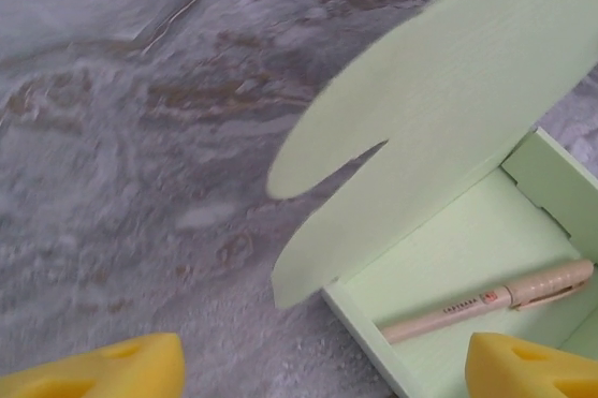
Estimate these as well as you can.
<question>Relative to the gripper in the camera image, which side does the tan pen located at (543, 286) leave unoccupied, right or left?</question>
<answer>left</answer>
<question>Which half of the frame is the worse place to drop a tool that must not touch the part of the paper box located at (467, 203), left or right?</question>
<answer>right</answer>
